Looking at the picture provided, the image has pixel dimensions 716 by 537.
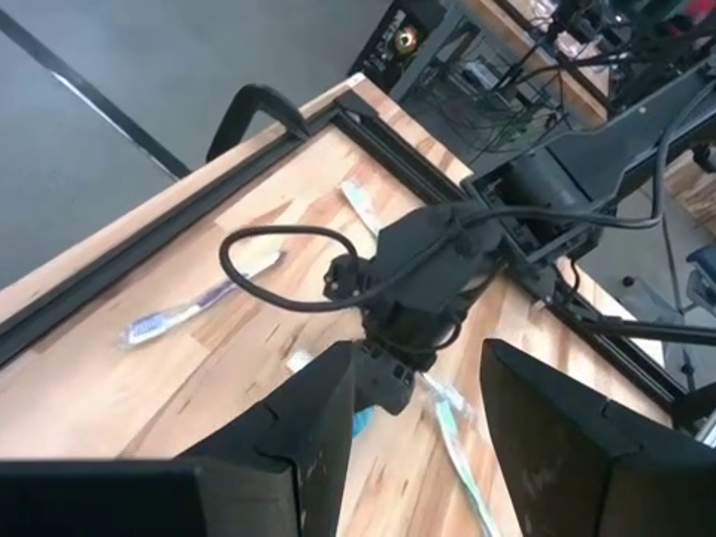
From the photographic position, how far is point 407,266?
0.30 m

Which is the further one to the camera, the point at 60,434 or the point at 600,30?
the point at 600,30

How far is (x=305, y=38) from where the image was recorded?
8.525ft

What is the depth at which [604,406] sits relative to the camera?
71mm

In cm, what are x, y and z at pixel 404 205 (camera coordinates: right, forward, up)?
(6.8, 69.6, 9.1)

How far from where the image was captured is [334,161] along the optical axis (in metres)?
0.67

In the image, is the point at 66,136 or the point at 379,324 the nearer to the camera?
the point at 379,324

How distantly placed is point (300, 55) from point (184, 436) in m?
2.42

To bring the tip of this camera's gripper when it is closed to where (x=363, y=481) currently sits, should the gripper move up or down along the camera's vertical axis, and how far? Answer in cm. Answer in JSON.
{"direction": "down", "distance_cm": 16.6}

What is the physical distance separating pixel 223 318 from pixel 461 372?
0.28 metres

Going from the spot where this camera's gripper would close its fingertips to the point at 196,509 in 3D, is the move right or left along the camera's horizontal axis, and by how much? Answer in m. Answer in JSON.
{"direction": "left", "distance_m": 0.027}

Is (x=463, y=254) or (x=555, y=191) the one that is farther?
(x=555, y=191)

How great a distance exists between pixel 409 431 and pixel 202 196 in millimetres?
312

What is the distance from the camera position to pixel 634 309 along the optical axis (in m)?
2.75

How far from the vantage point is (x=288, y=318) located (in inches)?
18.81

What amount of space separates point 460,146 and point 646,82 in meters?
0.90

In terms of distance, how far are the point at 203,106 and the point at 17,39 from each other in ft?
1.94

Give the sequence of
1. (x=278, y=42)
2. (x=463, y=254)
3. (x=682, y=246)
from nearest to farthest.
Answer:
(x=463, y=254) → (x=278, y=42) → (x=682, y=246)

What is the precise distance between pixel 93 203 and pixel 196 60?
2.968 feet

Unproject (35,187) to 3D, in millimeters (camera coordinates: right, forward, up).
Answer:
(-881, 1350, 222)

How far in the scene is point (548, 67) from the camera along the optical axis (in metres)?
1.65

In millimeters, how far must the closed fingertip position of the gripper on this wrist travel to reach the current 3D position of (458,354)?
488

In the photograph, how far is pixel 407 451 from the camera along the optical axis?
0.46 metres

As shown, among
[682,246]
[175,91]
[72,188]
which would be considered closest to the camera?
[72,188]

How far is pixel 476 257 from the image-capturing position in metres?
0.29

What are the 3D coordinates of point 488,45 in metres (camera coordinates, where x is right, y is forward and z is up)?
(0.894, 3.261, 1.523)

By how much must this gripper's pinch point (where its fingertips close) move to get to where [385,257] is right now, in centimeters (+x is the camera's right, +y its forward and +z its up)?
(0.3, 20.6, 2.7)
